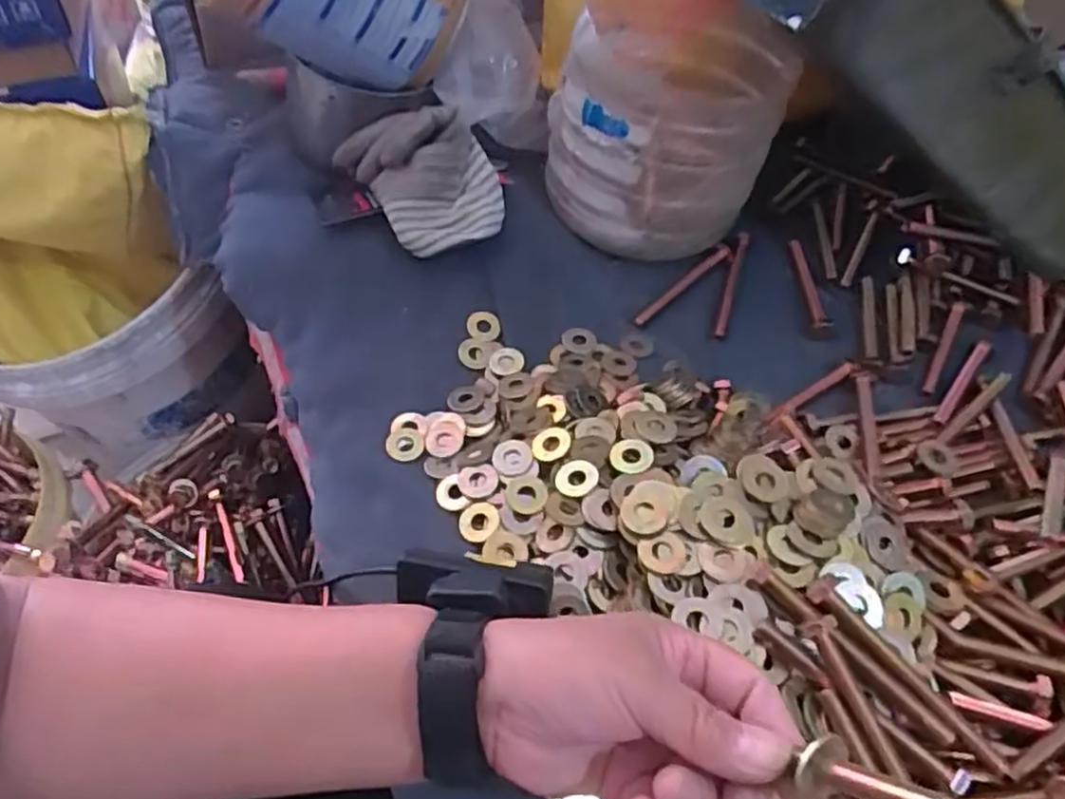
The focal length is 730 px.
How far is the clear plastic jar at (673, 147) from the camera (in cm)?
58.0
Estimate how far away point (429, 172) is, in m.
0.524
